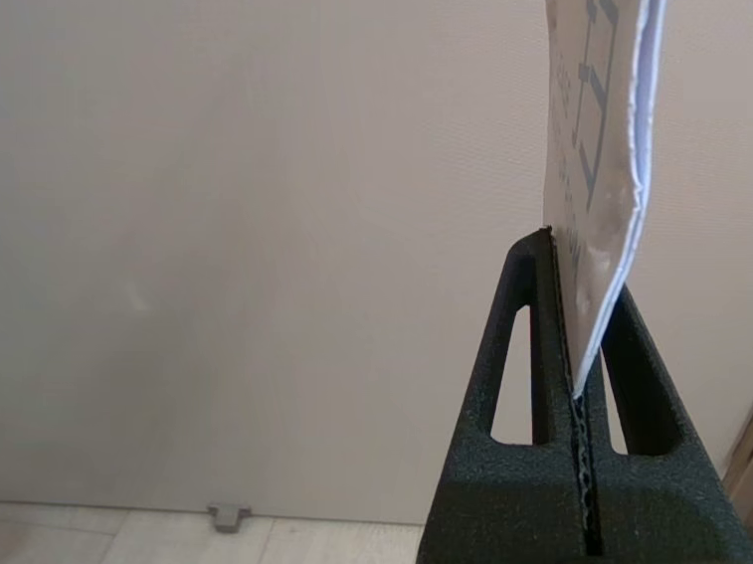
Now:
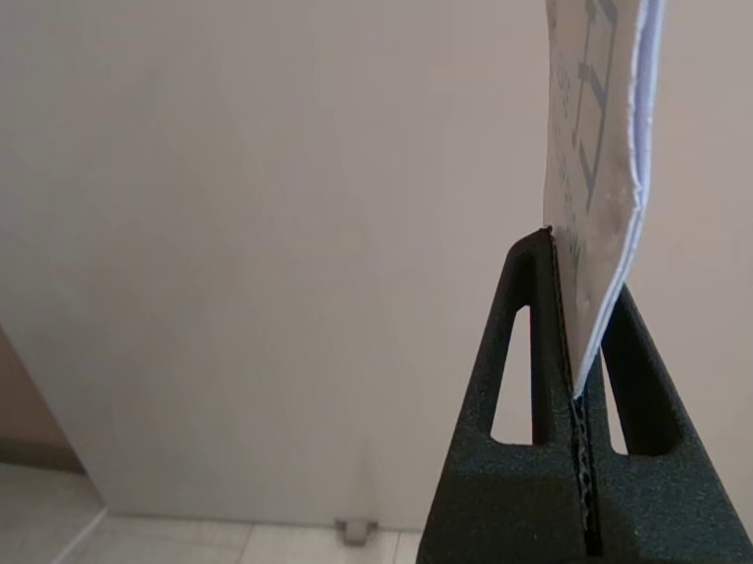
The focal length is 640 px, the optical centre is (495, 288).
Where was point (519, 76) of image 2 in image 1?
[275, 48]
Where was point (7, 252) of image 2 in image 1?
out of view
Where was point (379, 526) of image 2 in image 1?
[252, 513]
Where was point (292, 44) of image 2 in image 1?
[43, 16]
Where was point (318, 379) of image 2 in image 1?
[155, 362]
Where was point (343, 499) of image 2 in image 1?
[210, 485]
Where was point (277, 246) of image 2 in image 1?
[80, 225]
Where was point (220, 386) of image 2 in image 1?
[60, 369]
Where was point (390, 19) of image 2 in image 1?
out of view
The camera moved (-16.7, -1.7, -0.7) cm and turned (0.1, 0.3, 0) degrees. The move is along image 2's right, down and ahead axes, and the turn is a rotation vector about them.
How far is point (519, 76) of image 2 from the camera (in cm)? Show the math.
Match in image 1: (275, 48)
Lens distortion: small
With the camera's turn undone = (275, 48) rotated by (-0.1, -0.3, 0) degrees = (271, 49)
Disparity in x = 271 - 519 = -248 px
Pixels from centre = 271 - 495 = -224 px
Depth = (focal length × move right - pixels from centre × move ahead) / disparity = (640 × (-16.7) - (-224) × (-0.7)) / (-248) = (-10688 - 156.8) / (-248) = -10844.8 / (-248) = 43.7 cm
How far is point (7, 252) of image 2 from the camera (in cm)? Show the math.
Match in image 1: out of view, so can't triangulate
Depth ≈ 54.9 cm
